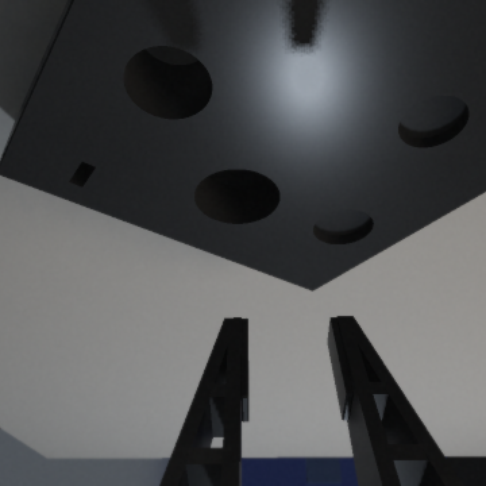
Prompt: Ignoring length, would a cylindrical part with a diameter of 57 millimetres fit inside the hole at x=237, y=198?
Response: No

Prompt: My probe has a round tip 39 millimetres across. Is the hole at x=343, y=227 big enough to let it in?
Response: No

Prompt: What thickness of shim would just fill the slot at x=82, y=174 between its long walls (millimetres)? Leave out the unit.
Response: 5

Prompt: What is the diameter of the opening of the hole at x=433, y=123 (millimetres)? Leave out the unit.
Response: 20

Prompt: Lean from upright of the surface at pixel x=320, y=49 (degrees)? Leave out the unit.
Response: 90

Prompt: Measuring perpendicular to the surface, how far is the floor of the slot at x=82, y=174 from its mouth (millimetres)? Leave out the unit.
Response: 8

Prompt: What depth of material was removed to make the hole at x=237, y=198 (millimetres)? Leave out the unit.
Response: 19

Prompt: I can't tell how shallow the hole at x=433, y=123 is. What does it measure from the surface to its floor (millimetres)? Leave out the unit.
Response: 4

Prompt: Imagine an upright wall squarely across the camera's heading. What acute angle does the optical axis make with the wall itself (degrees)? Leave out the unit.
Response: 56

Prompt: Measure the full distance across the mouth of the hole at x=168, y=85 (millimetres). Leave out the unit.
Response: 24

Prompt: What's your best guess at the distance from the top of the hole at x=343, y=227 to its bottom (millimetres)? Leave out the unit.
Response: 5

